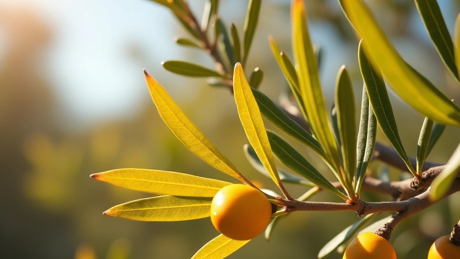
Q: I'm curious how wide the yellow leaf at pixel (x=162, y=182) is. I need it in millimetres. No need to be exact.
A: 6 mm
